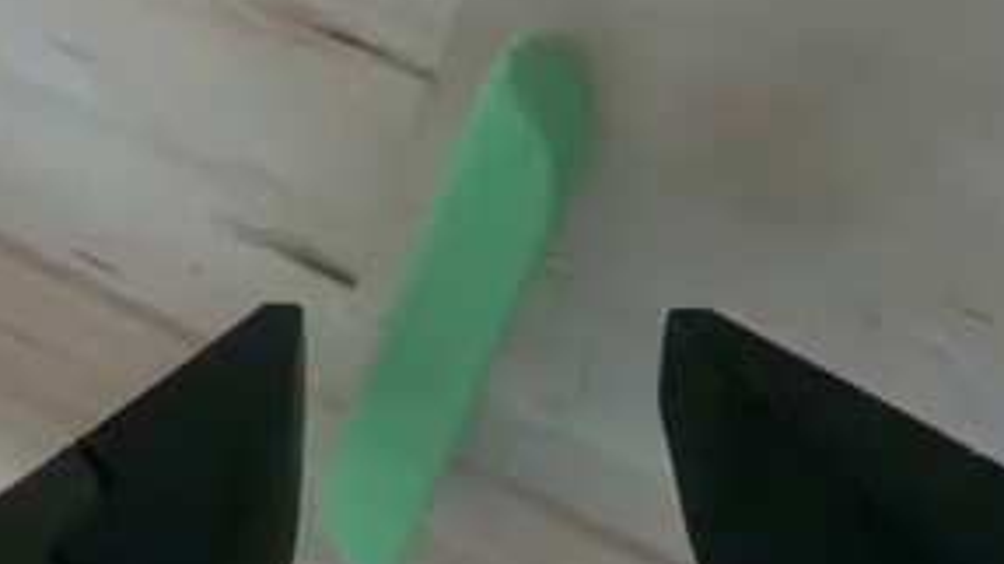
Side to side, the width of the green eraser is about 1.3 centimeters.
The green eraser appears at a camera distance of 11.6 centimeters.
